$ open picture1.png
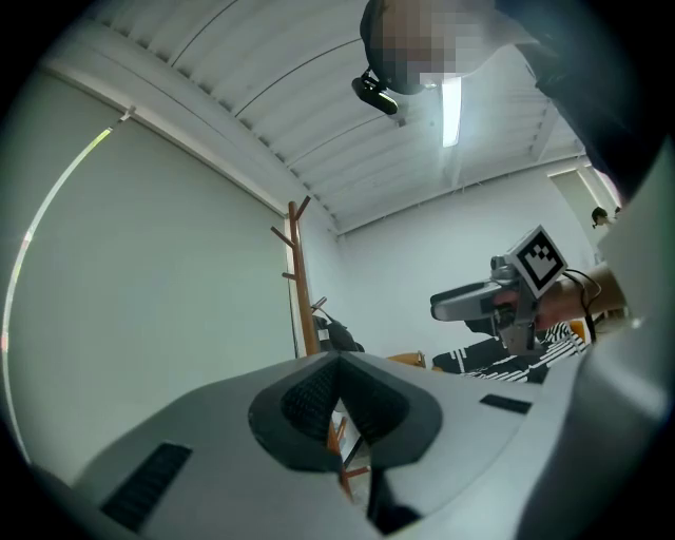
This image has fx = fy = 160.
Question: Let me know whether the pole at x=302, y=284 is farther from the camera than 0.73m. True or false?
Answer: false

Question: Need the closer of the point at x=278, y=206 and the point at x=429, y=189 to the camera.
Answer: the point at x=278, y=206

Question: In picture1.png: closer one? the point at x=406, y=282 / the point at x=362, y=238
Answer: the point at x=406, y=282

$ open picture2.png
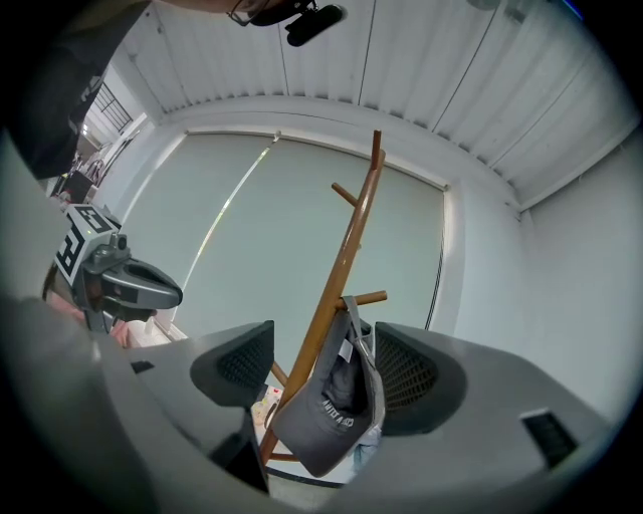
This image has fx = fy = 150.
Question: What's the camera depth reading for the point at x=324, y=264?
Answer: approx. 1.06m

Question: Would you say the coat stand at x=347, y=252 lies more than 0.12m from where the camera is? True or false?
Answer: true

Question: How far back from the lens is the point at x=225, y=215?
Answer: approx. 1.16m

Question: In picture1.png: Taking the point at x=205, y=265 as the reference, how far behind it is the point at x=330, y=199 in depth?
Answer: approx. 1.49m

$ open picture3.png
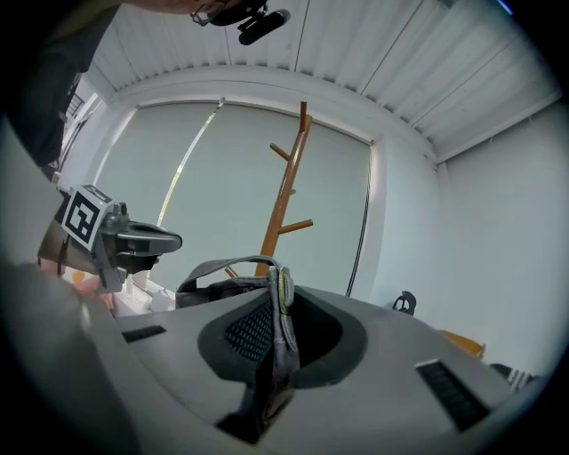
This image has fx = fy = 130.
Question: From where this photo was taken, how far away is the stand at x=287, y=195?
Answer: approx. 0.36m

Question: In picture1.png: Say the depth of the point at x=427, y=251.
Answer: approx. 2.25m

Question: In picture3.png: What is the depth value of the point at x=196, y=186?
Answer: approx. 1.08m

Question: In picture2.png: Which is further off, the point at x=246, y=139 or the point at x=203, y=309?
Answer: the point at x=246, y=139

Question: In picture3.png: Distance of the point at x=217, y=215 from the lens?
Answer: approx. 1.07m

